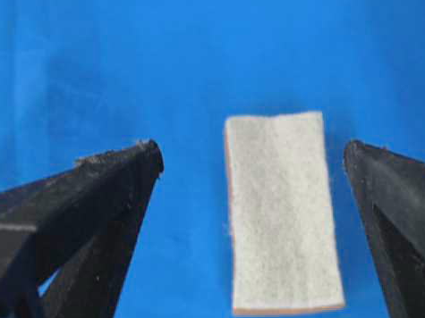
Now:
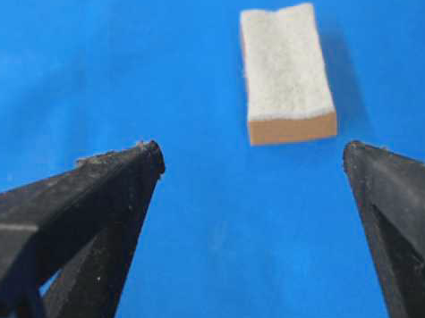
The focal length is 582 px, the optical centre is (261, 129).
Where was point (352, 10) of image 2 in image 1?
[370, 99]
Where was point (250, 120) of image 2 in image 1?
[240, 311]
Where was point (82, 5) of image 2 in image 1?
[16, 53]
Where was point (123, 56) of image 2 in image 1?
[72, 151]
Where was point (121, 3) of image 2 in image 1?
[68, 54]
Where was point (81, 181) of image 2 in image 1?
on the gripper
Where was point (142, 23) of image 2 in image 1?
[97, 94]
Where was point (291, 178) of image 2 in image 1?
out of view
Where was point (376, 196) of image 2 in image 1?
on the gripper
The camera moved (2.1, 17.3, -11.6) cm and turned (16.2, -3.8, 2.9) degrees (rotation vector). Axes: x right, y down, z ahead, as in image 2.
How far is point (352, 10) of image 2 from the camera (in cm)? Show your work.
Same point in image 1: (370, 99)
Lens distortion: small
Corrected for the turn = (370, 99) rotated by (-16.2, 3.8, -2.9) degrees = (417, 260)
Parallax in y = 260 − 10 = 250 px
Pixels from centre = 260 − 129 = 131 px
Depth = (focal length × move down − pixels from centre × move ahead) ÷ parallax = (582 × 17.3 − 131 × (-11.6)) ÷ 250 = (10068.6 − (-1519.6)) ÷ 250 = 11588.2 ÷ 250 = 46.4 cm
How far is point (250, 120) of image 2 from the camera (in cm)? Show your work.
Same point in image 1: (240, 311)
Lens distortion: small
Corrected for the turn = (240, 311) rotated by (-16.2, 3.8, -2.9) degrees = (294, 515)
Parallax in y = 515 − 120 = 395 px
Pixels from centre = 515 − 129 = 386 px
Depth = (focal length × move down − pixels from centre × move ahead) ÷ parallax = (582 × 17.3 − 386 × (-11.6)) ÷ 395 = (10068.6 − (-4477.6)) ÷ 395 = 14546.2 ÷ 395 = 36.8 cm
